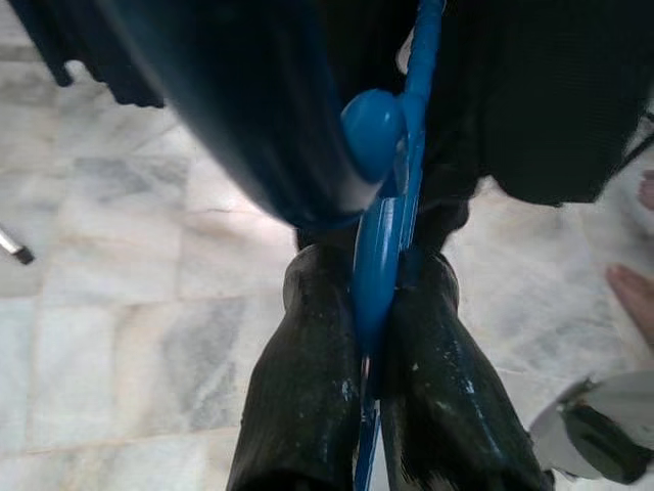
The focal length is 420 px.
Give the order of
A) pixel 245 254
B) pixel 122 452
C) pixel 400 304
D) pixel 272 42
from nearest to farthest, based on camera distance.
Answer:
pixel 272 42 → pixel 400 304 → pixel 122 452 → pixel 245 254

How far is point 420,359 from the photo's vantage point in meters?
0.062

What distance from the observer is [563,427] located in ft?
1.325

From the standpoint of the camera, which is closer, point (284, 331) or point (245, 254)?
point (284, 331)

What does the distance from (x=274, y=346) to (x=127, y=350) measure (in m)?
0.813

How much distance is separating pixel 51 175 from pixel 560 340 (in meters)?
1.133

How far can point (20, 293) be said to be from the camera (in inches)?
31.59

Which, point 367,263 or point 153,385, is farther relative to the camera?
point 153,385

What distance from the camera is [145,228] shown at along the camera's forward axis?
86.4cm

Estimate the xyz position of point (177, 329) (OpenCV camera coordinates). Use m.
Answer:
(-0.292, 0.160, 0.787)

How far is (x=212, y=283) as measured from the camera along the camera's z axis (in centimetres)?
82.6

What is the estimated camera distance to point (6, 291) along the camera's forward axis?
80.3 cm

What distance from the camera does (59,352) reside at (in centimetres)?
76.1

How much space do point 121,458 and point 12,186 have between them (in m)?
0.616

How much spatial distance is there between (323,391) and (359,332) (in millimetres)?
20

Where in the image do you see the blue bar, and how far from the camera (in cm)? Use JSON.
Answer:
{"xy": [380, 261], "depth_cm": 7.6}

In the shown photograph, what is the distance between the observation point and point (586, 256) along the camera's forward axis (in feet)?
3.034

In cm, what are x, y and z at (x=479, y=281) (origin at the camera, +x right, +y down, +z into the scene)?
(31.7, 7.7, 88.5)
